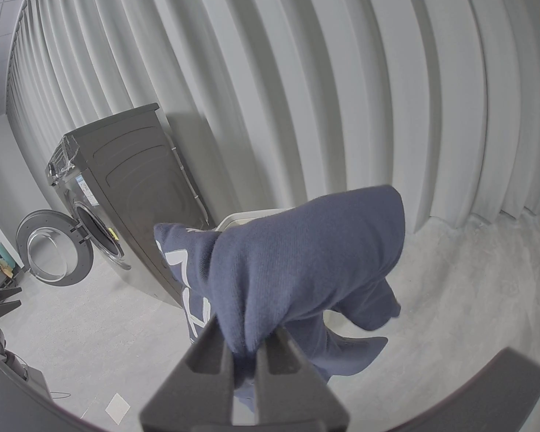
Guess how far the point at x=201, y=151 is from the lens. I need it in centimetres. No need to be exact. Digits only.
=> 88
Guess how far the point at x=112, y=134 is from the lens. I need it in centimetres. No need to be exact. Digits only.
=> 46
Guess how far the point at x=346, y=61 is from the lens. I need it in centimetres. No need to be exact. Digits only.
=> 52
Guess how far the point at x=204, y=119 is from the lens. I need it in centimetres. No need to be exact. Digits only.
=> 80
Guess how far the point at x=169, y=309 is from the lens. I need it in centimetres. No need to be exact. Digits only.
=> 80
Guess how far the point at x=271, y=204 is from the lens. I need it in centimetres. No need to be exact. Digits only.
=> 101
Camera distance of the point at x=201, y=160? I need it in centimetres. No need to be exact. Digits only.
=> 89
